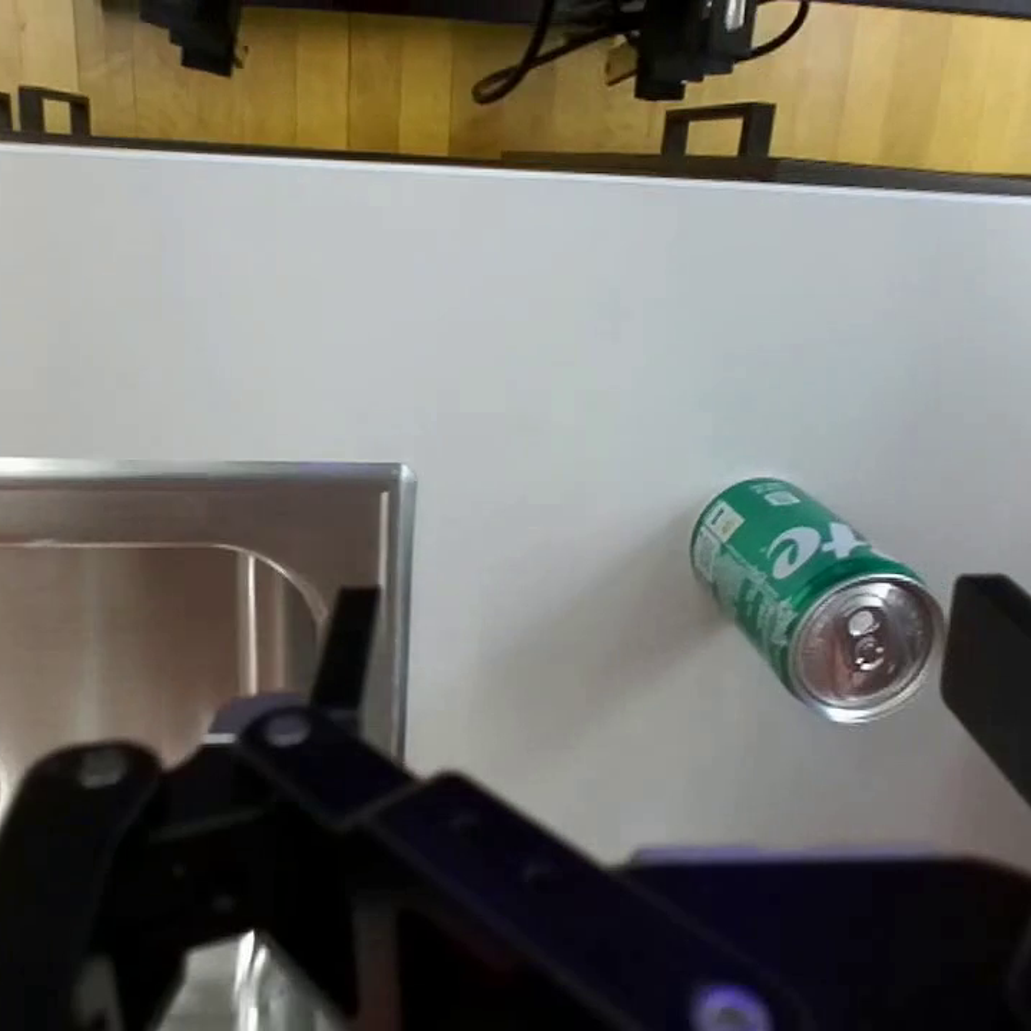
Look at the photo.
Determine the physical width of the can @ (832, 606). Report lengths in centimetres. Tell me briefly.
The real-world width of the can @ (832, 606) is close to 5.3 cm.
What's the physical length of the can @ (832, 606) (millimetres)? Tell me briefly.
The longest measurement of the can @ (832, 606) is around 106 mm.
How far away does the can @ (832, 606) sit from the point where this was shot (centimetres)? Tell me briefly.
Along the camera's viewing axis, the can @ (832, 606) is 34.3 cm out.
